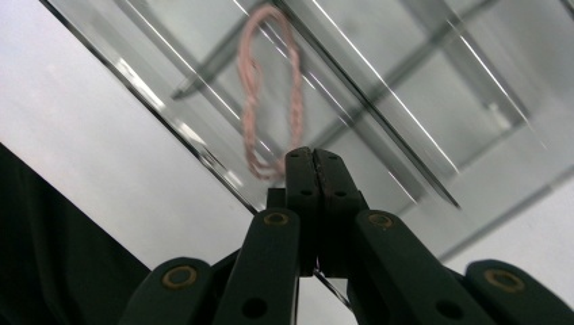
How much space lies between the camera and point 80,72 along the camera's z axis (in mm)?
149

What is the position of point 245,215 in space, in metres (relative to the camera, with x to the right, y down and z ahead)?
(-0.022, 0.029, 0.165)

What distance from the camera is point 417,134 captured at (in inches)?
5.74

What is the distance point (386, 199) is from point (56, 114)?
0.18m

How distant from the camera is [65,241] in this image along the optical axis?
0.728ft

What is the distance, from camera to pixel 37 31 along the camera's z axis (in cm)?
14.5

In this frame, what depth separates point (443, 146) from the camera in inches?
5.77

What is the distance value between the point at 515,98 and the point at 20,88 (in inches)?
9.78

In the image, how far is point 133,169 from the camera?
0.16 metres

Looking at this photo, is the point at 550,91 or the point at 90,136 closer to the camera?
the point at 550,91

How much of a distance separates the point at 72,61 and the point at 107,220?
88 mm

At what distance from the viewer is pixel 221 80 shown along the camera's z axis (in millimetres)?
145

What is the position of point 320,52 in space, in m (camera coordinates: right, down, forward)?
(0.016, -0.052, 0.138)

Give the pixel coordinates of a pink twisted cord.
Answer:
(271,95)

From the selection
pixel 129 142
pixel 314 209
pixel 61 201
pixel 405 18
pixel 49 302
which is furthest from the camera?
pixel 49 302

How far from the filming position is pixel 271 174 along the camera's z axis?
0.515 feet

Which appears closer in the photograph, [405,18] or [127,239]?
[405,18]

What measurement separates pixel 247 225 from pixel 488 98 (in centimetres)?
13.8
